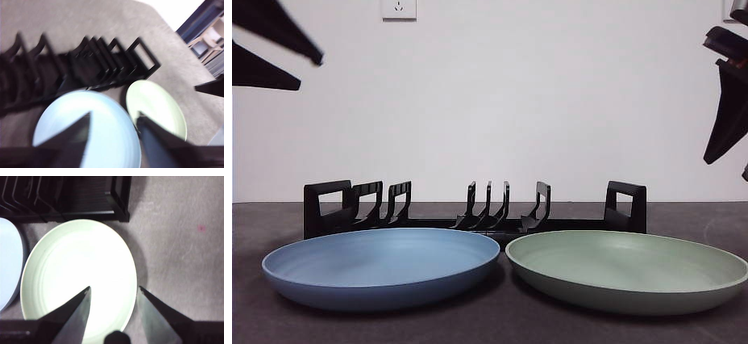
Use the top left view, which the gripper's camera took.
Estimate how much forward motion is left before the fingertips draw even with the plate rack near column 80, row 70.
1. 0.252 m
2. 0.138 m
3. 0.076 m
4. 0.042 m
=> 1. 0.252 m
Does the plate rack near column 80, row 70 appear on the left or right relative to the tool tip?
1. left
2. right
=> 1. left
